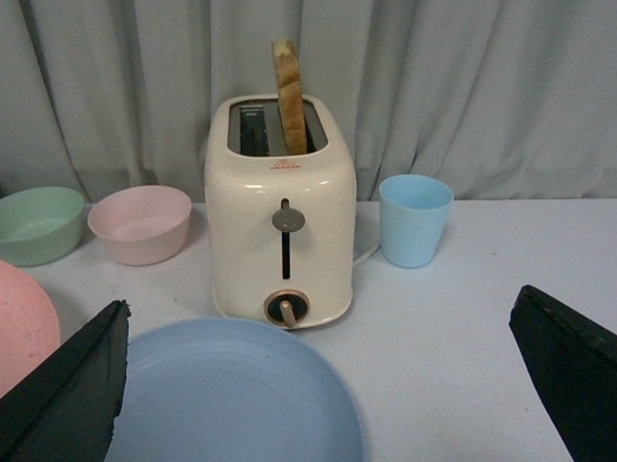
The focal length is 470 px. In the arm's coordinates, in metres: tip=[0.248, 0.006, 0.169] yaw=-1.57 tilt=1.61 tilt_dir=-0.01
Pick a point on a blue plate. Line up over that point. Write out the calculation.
Blue plate: at (241, 406)
Spot straight below the gripper: below the picture
Offset right in the picture ≈ -0.033 m
Offset up in the picture ≈ 0.170 m
Picture right, in the arm's axes = (cos(yaw), sin(yaw)) = (cos(-1.57), sin(-1.57)) = (0.001, -1.000)
Picture up, in the arm's axes = (-sin(yaw), cos(yaw)) = (1.000, 0.001)
Move = offset right * picture right + offset up * picture up = -0.033 * (0.001, -1.000) + 0.170 * (1.000, 0.001) = (0.170, 0.033) m
New position = tip + move = (0.248, 0.006) + (0.170, 0.033) = (0.418, 0.039) m
Length of the move = sqrt(0.170^2 + 0.033^2) = 0.173 m
Lined up to begin with (within 0.02 m)? 0.173 >= 0.02, so no
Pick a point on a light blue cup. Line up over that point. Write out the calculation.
Light blue cup: at (415, 218)
Spot straight below the gripper: below the picture
Offset right in the picture ≈ 0.139 m
Offset up in the picture ≈ 0.326 m
Picture right, in the arm's axes = (cos(yaw), sin(yaw)) = (cos(-1.57), sin(-1.57)) = (0.001, -1.000)
Picture up, in the arm's axes = (-sin(yaw), cos(yaw)) = (1.000, 0.001)
Move = offset right * picture right + offset up * picture up = 0.139 * (0.001, -1.000) + 0.326 * (1.000, 0.001) = (0.326, -0.139) m
New position = tip + move = (0.248, 0.006) + (0.326, -0.139) = (0.574, -0.133) m
Length of the move = sqrt(0.326^2 + (-0.139)^2) = 0.354 m
Lined up to begin with (within 0.02 m)? 0.354 >= 0.02, so no
